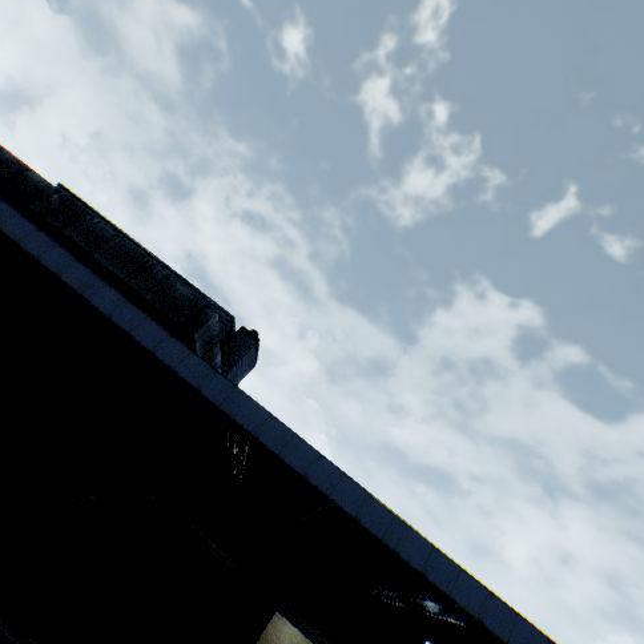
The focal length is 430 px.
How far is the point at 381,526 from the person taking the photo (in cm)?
593

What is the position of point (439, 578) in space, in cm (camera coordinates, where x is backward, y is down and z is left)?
(-576, 341, -158)

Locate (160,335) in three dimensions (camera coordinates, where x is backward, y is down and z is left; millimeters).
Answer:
(-6609, 209, 2459)

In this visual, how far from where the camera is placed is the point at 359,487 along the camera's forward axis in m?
6.11

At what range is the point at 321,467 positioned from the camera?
6141mm

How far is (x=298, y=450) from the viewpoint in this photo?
6195 mm

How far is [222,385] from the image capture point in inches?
253

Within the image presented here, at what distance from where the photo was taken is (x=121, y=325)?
21.6ft

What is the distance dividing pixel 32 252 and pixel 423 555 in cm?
739

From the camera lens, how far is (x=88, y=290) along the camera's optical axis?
22.1 ft

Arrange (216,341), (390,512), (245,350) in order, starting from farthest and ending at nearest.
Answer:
(245,350)
(216,341)
(390,512)

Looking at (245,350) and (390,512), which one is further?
(245,350)

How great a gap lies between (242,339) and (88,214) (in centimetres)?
567

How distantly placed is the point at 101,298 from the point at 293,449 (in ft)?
12.3

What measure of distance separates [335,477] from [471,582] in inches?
89.0

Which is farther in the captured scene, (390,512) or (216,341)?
(216,341)

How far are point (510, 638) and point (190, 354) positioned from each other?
5.78 metres

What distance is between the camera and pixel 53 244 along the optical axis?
22.9 ft

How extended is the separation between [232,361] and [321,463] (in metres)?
7.26

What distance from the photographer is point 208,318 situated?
27.3 feet

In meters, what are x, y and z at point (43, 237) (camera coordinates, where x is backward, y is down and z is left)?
(-7.01, -1.37, 4.50)

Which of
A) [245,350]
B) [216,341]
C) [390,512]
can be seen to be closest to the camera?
[390,512]

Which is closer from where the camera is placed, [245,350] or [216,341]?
[216,341]
